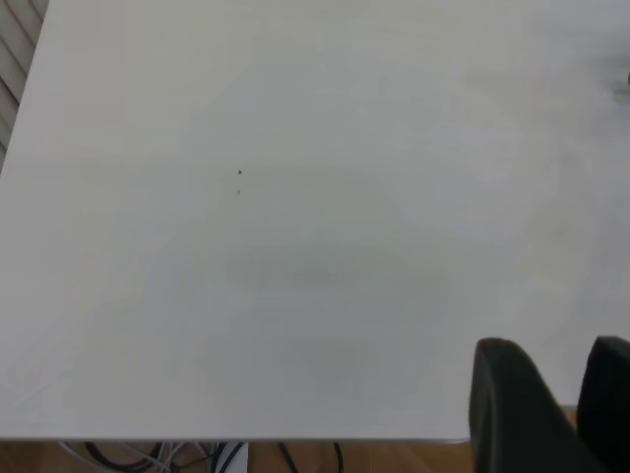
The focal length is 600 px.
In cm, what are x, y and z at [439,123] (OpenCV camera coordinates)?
(11.3, -11.5, 57.9)

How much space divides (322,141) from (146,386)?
0.269 metres

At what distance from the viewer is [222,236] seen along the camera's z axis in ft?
1.728

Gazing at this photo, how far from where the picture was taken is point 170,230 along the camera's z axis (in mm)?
530

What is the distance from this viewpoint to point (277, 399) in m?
0.464

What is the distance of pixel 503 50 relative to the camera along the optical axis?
2.030 feet

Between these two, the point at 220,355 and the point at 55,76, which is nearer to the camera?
the point at 220,355

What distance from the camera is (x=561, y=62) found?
0.611 m

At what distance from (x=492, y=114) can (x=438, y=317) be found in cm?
21.7

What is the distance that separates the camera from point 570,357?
1.561 feet

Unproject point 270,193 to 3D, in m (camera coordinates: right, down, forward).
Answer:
(-0.047, -0.046, 0.546)

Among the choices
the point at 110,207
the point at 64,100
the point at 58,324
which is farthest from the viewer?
the point at 64,100

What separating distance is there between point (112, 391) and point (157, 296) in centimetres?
8.2

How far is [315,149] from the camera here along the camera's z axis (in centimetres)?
56.7

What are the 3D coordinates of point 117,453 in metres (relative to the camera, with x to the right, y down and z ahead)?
(-0.379, 0.391, 1.132)

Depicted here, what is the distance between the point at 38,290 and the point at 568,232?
17.78 inches

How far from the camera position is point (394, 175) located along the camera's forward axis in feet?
1.814

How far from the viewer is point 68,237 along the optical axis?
52.8 centimetres

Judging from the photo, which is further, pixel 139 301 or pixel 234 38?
pixel 234 38

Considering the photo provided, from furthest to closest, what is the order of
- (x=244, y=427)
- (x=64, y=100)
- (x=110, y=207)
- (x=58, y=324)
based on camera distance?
(x=64, y=100) > (x=110, y=207) > (x=58, y=324) > (x=244, y=427)

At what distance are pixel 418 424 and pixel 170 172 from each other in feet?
1.015

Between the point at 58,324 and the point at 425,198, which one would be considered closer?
the point at 58,324

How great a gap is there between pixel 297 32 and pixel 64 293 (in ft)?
1.140
